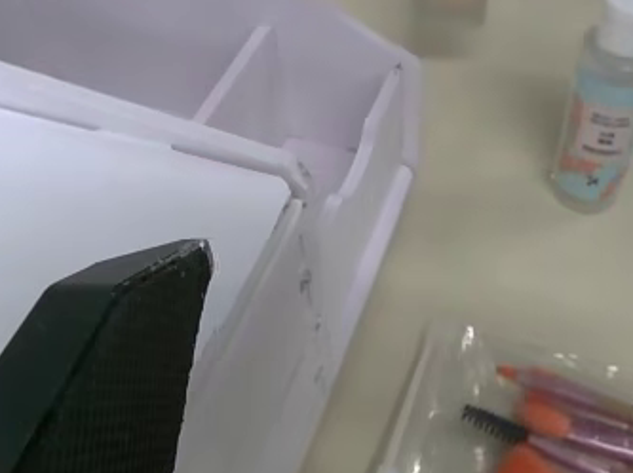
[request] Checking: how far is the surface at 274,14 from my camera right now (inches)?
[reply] 11.1 in
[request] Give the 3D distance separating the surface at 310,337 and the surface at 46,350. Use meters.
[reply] 0.162 m
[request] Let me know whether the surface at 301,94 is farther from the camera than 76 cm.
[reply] No
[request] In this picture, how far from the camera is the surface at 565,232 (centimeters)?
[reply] 32.3 cm
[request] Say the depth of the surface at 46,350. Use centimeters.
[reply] 6.9 cm
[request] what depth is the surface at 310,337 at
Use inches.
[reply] 9.0 in
